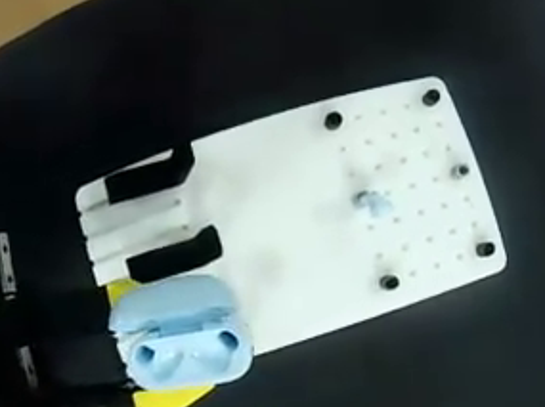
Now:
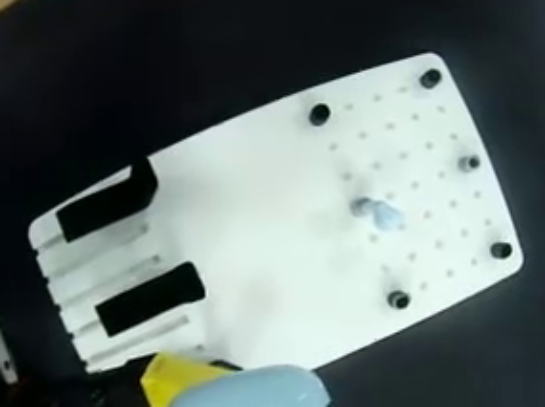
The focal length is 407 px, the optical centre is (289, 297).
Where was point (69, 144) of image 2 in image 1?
[120, 126]
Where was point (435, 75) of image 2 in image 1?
[435, 95]
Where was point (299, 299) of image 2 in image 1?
[301, 273]
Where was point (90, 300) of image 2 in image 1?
[122, 257]
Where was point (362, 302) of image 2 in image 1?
[355, 282]
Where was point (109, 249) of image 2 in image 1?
[145, 216]
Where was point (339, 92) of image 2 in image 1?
[351, 104]
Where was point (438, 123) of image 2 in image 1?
[436, 135]
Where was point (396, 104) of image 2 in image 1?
[400, 117]
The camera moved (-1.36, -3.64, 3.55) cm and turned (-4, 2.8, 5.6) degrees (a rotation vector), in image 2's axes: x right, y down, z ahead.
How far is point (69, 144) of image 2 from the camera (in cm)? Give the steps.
Match in image 1: (120, 126)
Lens distortion: too large to triangulate
Estimated depth ≈ 22.3 cm
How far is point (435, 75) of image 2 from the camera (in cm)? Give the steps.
Match in image 1: (435, 95)
Lens distortion: too large to triangulate
Estimated depth ≈ 21.8 cm
